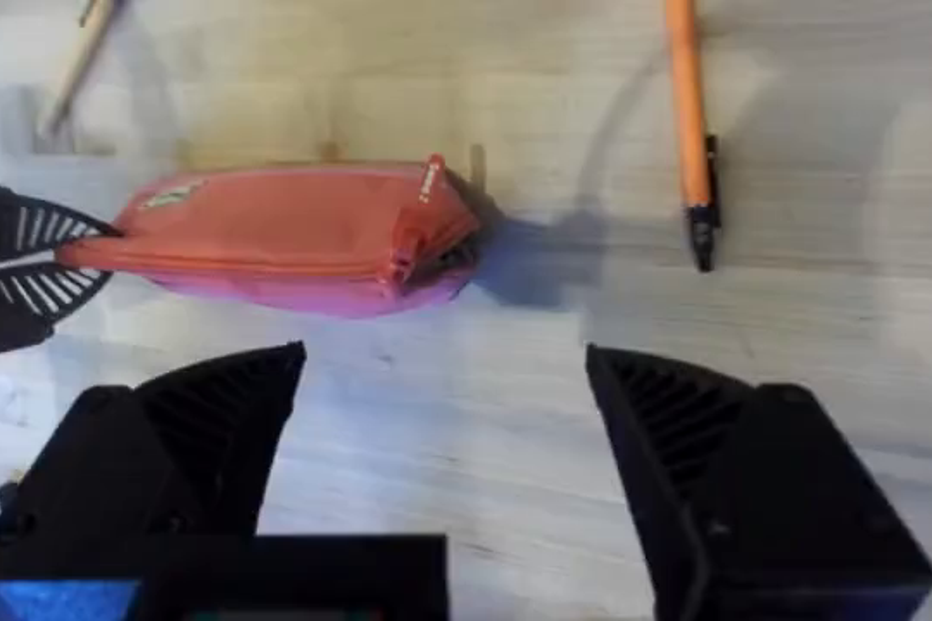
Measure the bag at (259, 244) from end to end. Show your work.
Physical size ≈ 22.2 cm
Edges: (57, 258), (477, 231)
Size in the image = sqrt((477 - 57)^2 + (258 - 231)^2) = 421 px
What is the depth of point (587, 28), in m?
0.302
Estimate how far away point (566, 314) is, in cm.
34.5
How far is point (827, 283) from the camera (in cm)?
29.6
